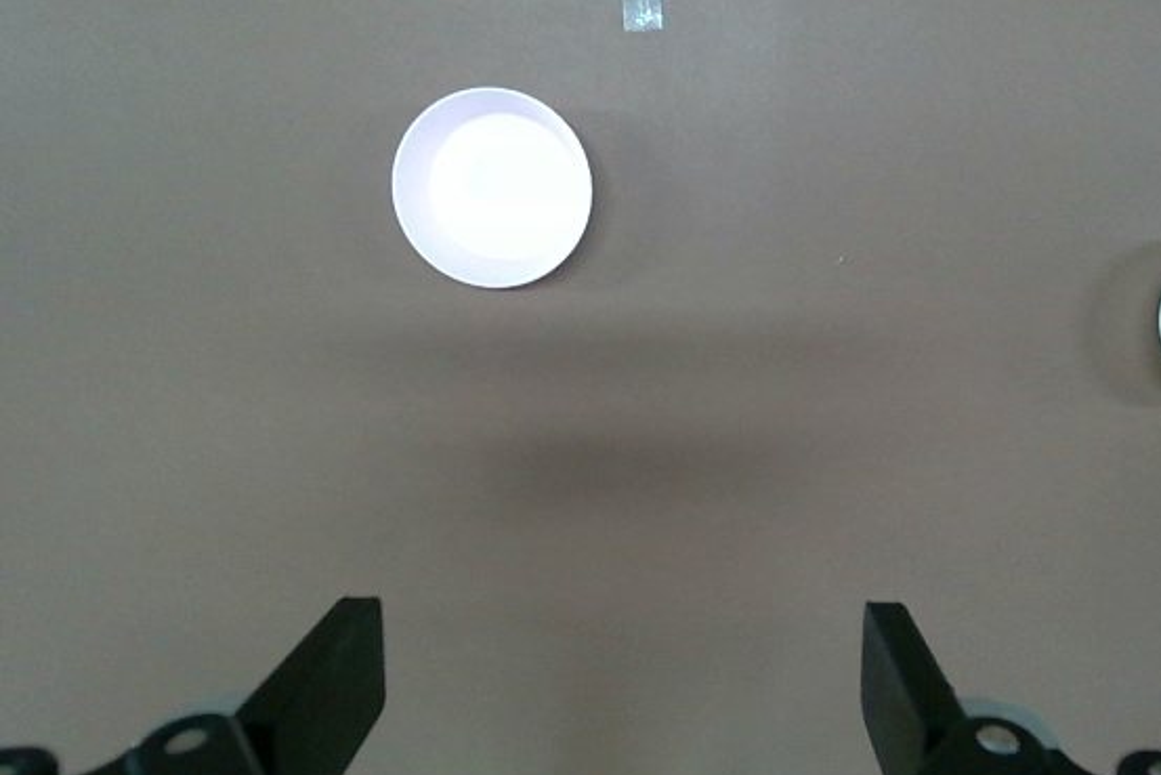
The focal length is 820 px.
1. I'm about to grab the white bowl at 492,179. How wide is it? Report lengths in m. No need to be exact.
0.12 metres wide.
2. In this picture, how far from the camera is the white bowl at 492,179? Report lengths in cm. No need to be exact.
It's roughly 53 centimetres from the lens.
